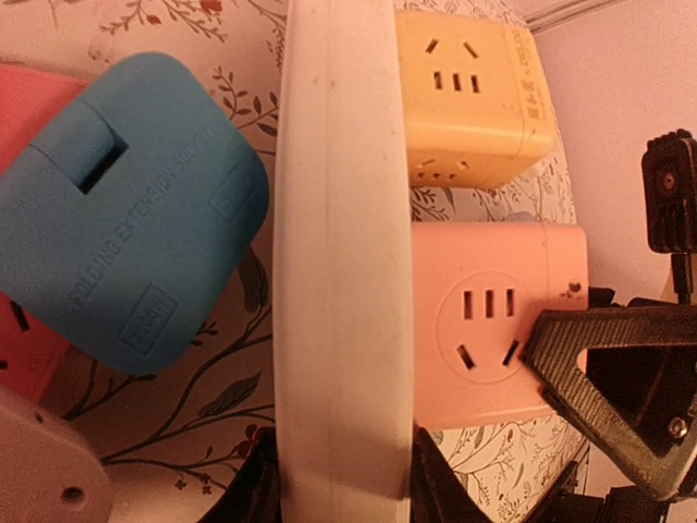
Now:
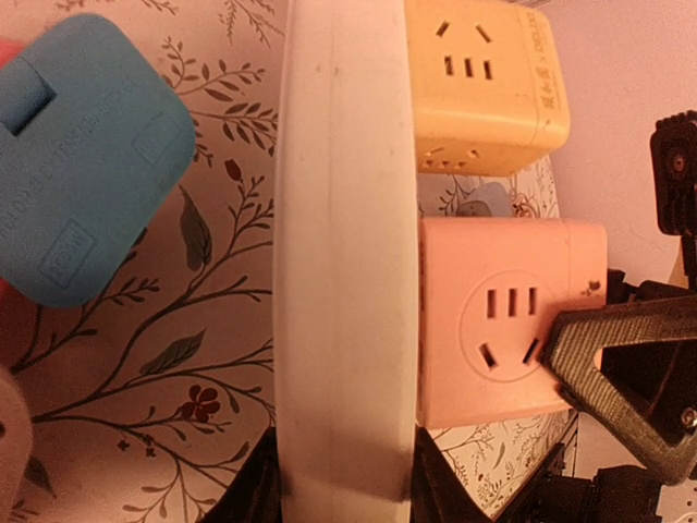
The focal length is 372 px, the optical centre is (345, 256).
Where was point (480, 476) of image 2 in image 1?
[501, 496]
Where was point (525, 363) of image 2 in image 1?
moved
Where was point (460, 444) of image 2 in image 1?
[484, 465]
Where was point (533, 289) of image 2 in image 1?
moved
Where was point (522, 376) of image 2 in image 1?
moved
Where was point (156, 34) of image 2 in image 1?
[206, 63]
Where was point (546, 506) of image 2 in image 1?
out of view
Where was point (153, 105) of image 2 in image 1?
[228, 157]
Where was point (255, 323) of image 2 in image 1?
hidden
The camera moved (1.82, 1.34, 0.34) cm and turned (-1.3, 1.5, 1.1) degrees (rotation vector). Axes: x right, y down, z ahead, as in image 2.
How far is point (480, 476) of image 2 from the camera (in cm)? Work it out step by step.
In image 1: (501, 496)
Lens distortion: too large to triangulate
Estimated depth ≈ 25.7 cm
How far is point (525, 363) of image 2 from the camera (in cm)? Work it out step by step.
In image 1: it moved, so can't triangulate
Estimated depth ≈ 8.9 cm
